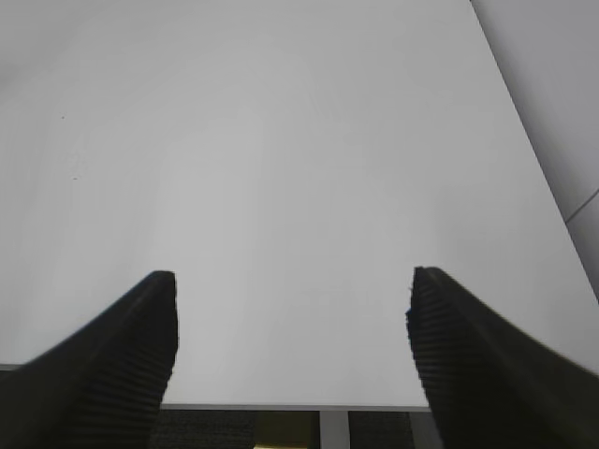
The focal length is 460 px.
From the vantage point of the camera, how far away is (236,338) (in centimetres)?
35.2

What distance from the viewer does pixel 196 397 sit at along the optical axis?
0.325m

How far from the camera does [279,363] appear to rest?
34.5cm

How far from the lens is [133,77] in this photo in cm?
50.3

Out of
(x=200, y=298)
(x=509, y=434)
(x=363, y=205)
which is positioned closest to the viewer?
(x=509, y=434)

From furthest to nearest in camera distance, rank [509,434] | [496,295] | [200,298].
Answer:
[496,295] → [200,298] → [509,434]

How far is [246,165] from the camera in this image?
450mm

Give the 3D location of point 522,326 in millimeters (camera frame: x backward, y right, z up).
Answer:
(-386, 184, -100)

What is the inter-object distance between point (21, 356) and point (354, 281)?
9.99 inches

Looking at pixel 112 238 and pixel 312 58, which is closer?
pixel 112 238

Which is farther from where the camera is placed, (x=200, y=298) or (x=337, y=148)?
(x=337, y=148)

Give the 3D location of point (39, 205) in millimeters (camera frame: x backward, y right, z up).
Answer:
(-397, -224, 2)

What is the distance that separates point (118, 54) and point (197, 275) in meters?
0.295

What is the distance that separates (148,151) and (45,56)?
7.14 inches

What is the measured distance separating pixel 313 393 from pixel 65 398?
29.3 centimetres

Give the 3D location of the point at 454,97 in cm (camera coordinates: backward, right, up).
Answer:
(-54.8, 18.1, 13.0)

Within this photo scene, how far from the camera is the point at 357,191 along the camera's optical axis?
0.447m

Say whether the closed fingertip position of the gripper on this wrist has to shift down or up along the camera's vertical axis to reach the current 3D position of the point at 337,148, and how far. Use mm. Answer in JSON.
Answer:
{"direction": "up", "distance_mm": 87}

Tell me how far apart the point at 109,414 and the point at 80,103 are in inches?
18.04

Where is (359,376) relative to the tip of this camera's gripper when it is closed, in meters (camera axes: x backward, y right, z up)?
(-0.226, 0.045, -0.102)

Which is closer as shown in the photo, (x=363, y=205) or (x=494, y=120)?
(x=363, y=205)

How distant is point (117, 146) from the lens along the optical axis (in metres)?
0.444

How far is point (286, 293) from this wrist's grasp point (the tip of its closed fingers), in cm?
26.1

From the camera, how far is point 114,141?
0.448 meters

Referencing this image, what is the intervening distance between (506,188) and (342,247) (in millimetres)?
193

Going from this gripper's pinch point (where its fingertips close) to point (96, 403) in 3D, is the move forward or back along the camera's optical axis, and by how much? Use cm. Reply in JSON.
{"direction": "back", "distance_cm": 4.6}

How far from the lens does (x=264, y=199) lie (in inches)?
16.89
